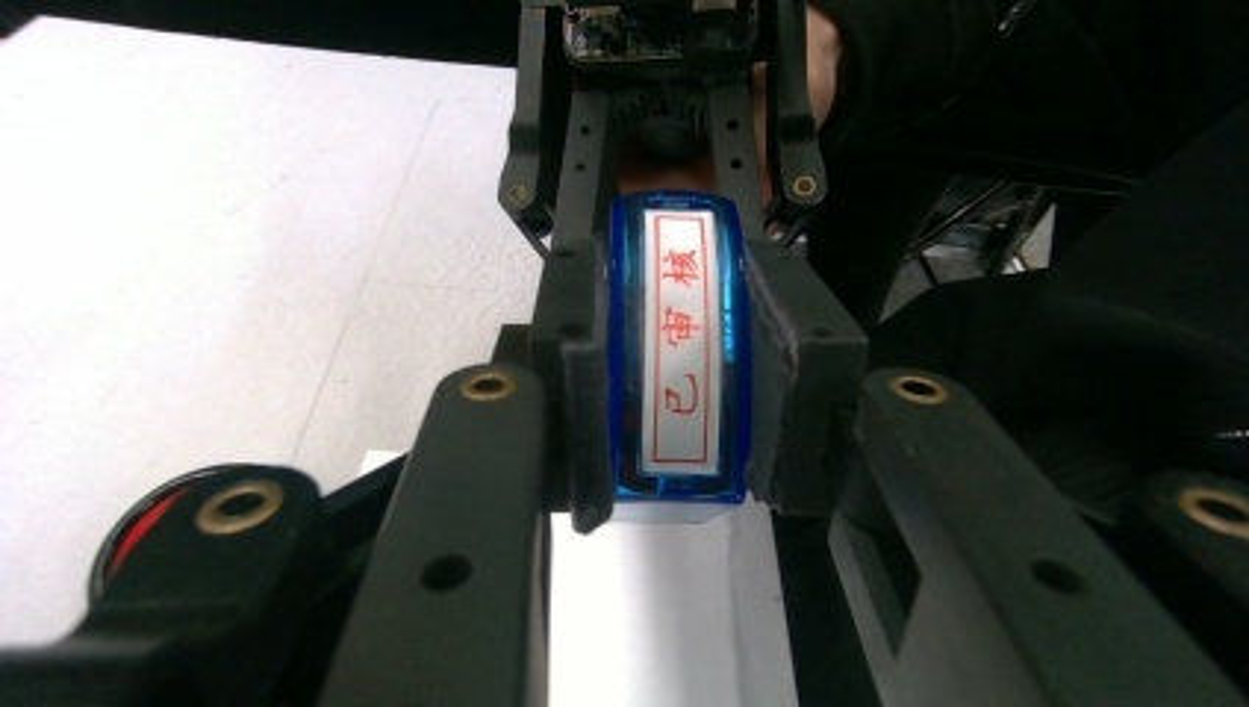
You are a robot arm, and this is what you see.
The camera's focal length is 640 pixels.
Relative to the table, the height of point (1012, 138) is 8.2 centimeters.
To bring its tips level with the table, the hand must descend 16.3 centimeters.
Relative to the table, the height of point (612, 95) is 15.7 centimeters.
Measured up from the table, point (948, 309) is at 1.8 centimeters.
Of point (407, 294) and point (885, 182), point (885, 182) is higher.
